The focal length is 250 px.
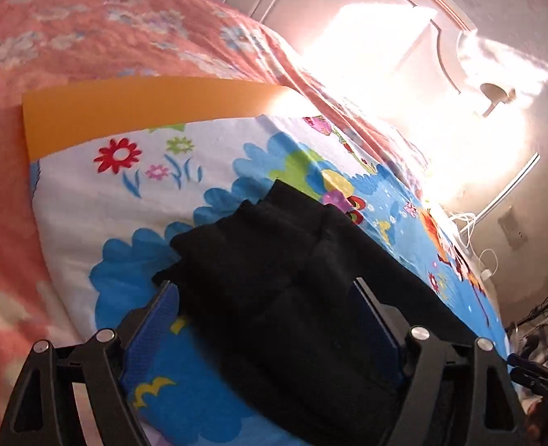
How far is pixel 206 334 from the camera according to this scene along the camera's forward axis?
147 mm

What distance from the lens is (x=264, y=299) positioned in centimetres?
14.9

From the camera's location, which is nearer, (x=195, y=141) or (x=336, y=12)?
(x=195, y=141)

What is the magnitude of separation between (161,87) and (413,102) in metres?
0.851

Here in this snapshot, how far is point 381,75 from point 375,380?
96.8cm

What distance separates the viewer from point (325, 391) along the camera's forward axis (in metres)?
0.132

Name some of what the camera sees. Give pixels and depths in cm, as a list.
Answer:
- pants (286, 276): 16.7 cm

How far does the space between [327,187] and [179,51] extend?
42.9 cm

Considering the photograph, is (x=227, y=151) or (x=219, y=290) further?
(x=227, y=151)

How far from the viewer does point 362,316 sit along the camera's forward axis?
9.7cm

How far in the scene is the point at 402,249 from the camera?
351 millimetres

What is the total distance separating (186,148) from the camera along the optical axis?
0.767 ft

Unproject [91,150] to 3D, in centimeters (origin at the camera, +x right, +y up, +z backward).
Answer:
(-15.6, 6.2, -16.9)

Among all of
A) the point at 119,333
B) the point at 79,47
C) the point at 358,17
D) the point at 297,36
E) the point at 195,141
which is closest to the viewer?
the point at 119,333

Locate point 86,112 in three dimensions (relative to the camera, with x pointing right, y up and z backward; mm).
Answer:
(-191, 113, -187)

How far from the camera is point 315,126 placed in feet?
1.547

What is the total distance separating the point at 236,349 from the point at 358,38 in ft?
3.489

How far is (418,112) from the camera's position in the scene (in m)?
0.750
